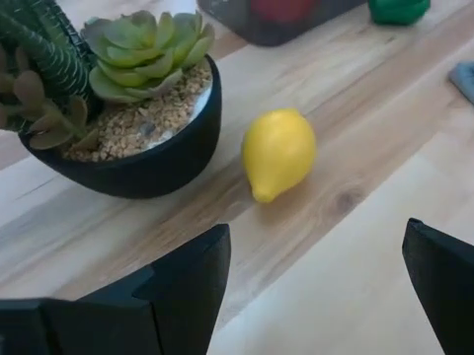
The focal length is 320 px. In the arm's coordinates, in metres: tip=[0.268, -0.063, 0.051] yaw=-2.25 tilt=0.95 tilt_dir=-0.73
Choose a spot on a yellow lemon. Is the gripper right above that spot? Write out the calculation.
Yellow lemon: pixel (278, 139)
Where the gripper would land: (297, 292)
Offset right in the picture ~ -0.012 m
Offset up in the picture ~ 0.071 m
Picture right, in the arm's axes = (cos(yaw), sin(yaw)) = (cos(-2.25), sin(-2.25)) = (-0.628, -0.778)
Picture up, in the arm's axes = (-sin(yaw), cos(yaw)) = (0.778, -0.628)
Move = offset right * picture right + offset up * picture up = -0.012 * (-0.628, -0.778) + 0.071 * (0.778, -0.628) = (0.063, -0.035) m
Target = tip + move = (0.268, -0.063) + (0.063, -0.035) = (0.331, -0.098) m
Length of the move = sqrt(0.063**2 + (-0.035)**2) = 0.072 m
Lined up (within 0.02 m)? 0.072 >= 0.02, so no
